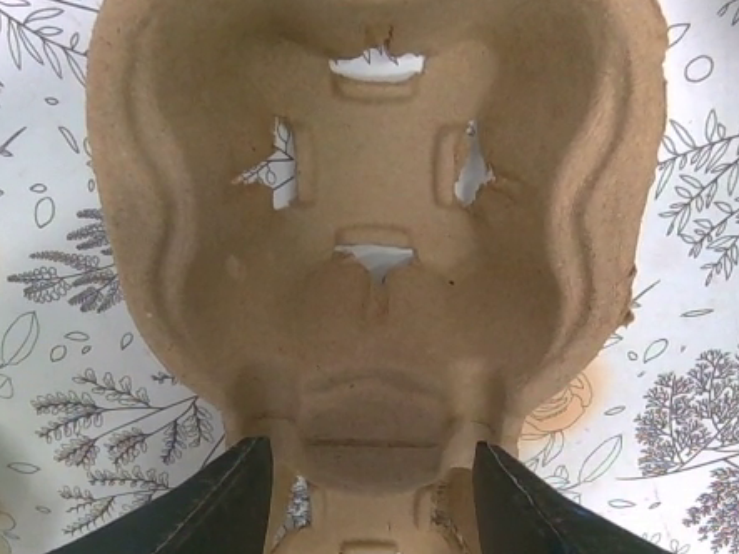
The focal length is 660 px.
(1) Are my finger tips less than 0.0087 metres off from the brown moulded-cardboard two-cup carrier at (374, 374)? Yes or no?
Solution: No
